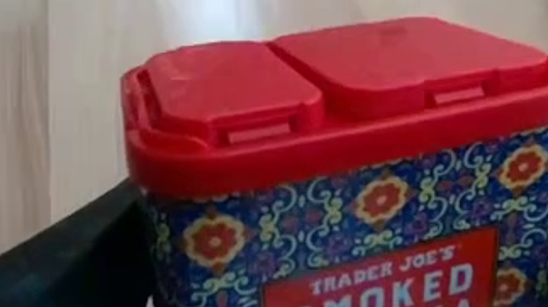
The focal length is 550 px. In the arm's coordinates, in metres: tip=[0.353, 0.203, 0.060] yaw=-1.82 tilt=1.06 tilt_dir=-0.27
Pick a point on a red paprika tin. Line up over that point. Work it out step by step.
Red paprika tin: at (346, 148)
Going straight down, the gripper lands at: (342, 210)
Error right in the picture ~ -0.004 m
Error up in the picture ~ -0.012 m (as if seen from straight overhead; perspective puts the point's pixel above the landing spot)
Picture right, in the arm's axes = (cos(yaw), sin(yaw)) = (cos(-1.82), sin(-1.82)) = (-0.247, -0.969)
Picture up, in the arm's axes = (-sin(yaw), cos(yaw)) = (0.969, -0.247)
Move = error right * picture right + error up * picture up = -0.004 * (-0.247, -0.969) + (-0.012) * (0.969, -0.247) = (-0.011, 0.007) m
Goal = tip + move = (0.353, 0.203) + (-0.011, 0.007) = (0.342, 0.210) m
Length of the move = sqrt((-0.011)**2 + 0.007**2) = 0.013 m
Already lined up (within 0.02 m)? 0.013 < 0.02, so yes
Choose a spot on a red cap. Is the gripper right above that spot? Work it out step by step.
Red cap: at (251, 114)
Going straight down, the gripper lands at: (342, 210)
Error right in the picture ~ -0.017 m
Error up in the picture ~ -0.011 m (as if seen from straight overhead; perspective puts the point's pixel above the landing spot)
Picture right, in the arm's axes = (cos(yaw), sin(yaw)) = (cos(-1.82), sin(-1.82)) = (-0.247, -0.969)
Picture up, in the arm's axes = (-sin(yaw), cos(yaw)) = (0.969, -0.247)
Move = error right * picture right + error up * picture up = -0.017 * (-0.247, -0.969) + (-0.011) * (0.969, -0.247) = (-0.006, 0.019) m
Goal = tip + move = (0.353, 0.203) + (-0.006, 0.019) = (0.347, 0.222) m
Length of the move = sqrt((-0.006)**2 + 0.019**2) = 0.01992 m
Lined up (within 0.02 m)? 0.01992 < 0.02, so yes
